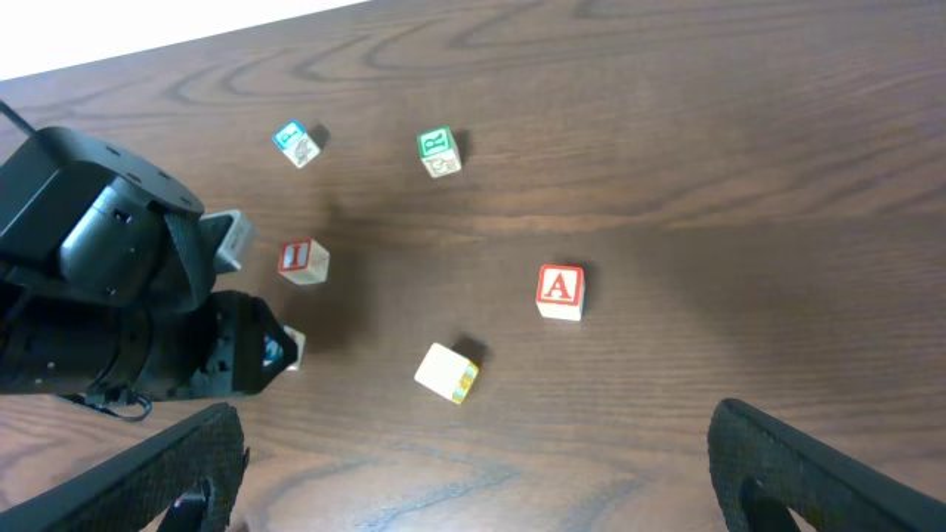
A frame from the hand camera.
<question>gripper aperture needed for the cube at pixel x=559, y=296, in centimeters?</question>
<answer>3.3 centimeters</answer>
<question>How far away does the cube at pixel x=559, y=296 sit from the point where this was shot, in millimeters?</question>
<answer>338 millimeters</answer>
